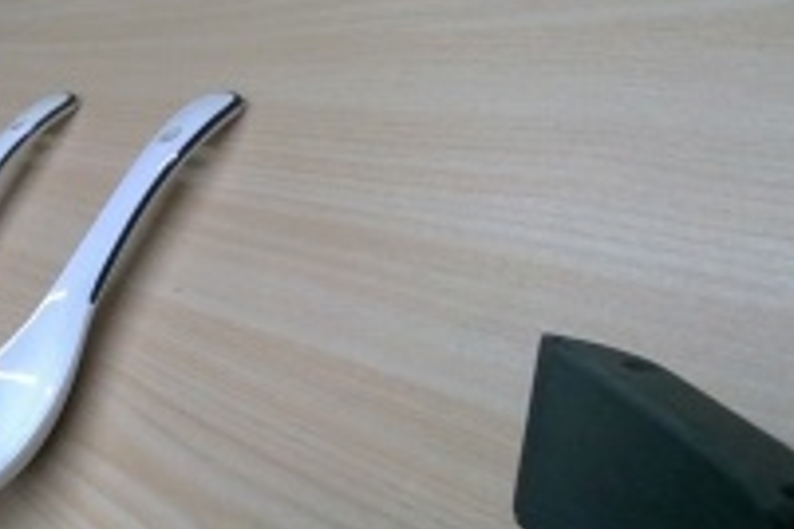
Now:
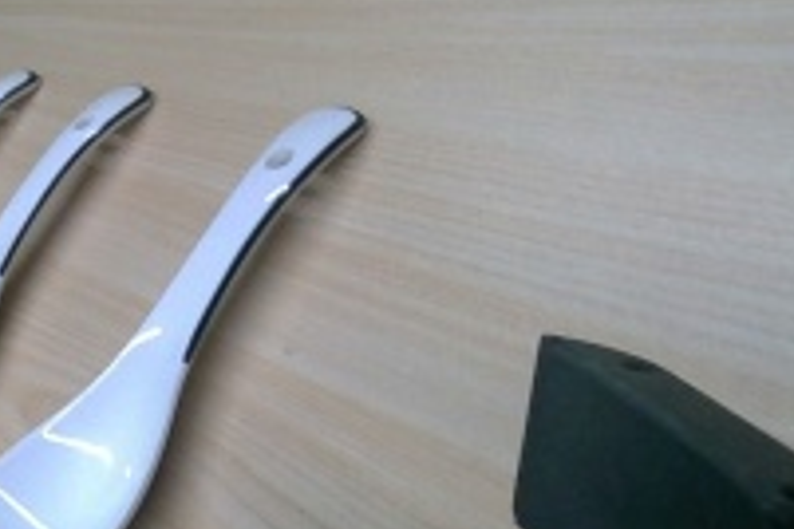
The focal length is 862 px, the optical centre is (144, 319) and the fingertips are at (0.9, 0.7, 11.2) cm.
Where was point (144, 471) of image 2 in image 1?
[56, 394]
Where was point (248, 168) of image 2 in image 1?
[145, 147]
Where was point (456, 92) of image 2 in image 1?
[314, 71]
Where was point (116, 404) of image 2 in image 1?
[35, 348]
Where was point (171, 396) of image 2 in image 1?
[80, 334]
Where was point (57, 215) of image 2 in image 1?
out of view
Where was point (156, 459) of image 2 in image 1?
[66, 385]
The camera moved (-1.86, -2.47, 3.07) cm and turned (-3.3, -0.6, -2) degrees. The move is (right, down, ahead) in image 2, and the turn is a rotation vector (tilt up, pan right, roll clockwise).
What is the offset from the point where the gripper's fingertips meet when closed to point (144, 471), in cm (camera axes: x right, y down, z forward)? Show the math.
In image 1: (56, 394)
Lens distortion: small
Without the rotation = (56, 394) rotated by (3.3, 0.6, 2) degrees = (64, 341)
Parallax in y = 341 - 471 = -130 px
Pixels from centre = 341 - 319 = 22 px
Depth = (focal length * move down - pixels from centre * move ahead) / parallax = (862 * (-2.47) - 22 * 3.07) / (-130) = (-2129.14 - 67.54) / (-130) = -2196.68 / (-130) = 16.9 cm
Right of the camera = (x - centre x) * depth / focal length = (144 - 144) * 16.9 / 862 = 0.0 cm
Down from the camera = (y - centre y) * depth / focal length = (471 - 319) * 16.9 / 862 = 3.0 cm
From the fingertips = (right, down, depth) - fingertips = (0.0, 3.0, 16.9) - (0.9, 0.7, 11.2) = (-0.9, 2.3, 5.7) cm
Between the fingers? no
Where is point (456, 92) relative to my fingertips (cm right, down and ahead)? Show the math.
In image 1: (314, 71)
Lens distortion: small
Without the rotation = (314, 71) rotated by (3.3, 0.6, 2) degrees = (336, 22)
Parallax in x = 336 - 456 = -120 px
Pixels from centre = 336 - 144 = 192 px
Depth = (focal length * move right - pixels from centre * move ahead) / parallax = (862 * (-1.86) - 192 * 3.07) / (-120) = (-1603.32 - 589.44) / (-120) = -2192.76 / (-120) = 18.3 cm
Right of the camera = (x - centre x) * depth / focal length = (456 - 144) * 18.3 / 862 = 6.6 cm
Down from the camera = (y - centre y) * depth / focal length = (92 - 319) * 18.3 / 862 = -4.8 cm
From the fingertips = (right, down, depth) - fingertips = (6.6, -4.8, 18.3) - (0.9, 0.7, 11.2) = (5.7, -5.5, 7.1) cm
Between the fingers? no
